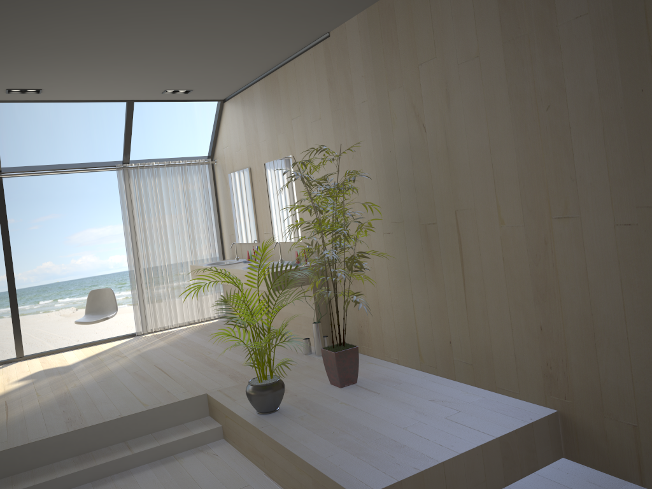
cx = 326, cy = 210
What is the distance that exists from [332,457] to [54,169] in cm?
511

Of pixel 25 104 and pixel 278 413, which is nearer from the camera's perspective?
pixel 278 413

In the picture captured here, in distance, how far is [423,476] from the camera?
2658mm

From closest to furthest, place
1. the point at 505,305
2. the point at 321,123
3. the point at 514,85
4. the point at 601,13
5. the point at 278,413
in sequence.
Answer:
the point at 601,13 → the point at 514,85 → the point at 505,305 → the point at 278,413 → the point at 321,123

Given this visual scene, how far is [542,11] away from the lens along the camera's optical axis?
118 inches

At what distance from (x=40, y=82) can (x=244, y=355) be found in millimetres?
3169

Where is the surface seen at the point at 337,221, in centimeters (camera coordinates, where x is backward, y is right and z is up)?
(-399, 8, -8)

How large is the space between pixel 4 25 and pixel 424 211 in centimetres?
312

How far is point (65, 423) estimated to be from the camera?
12.9ft

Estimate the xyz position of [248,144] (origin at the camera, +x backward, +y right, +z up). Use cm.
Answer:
(-646, -89, 76)

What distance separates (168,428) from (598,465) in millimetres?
2823

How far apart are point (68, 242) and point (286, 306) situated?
40.3 ft

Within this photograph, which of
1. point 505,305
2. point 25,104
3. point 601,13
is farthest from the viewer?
point 25,104

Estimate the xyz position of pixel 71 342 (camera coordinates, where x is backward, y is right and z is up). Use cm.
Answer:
(-1581, -713, -371)

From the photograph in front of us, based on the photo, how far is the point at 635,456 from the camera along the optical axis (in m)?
2.80

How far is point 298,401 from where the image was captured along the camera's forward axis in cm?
383

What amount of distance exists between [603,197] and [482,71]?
106 cm

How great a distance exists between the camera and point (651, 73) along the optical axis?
8.33ft

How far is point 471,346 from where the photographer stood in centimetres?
370

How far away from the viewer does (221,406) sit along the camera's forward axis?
13.0 ft

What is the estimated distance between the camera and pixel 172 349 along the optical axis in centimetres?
590

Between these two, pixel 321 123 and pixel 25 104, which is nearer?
pixel 321 123

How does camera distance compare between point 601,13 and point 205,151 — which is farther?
point 205,151
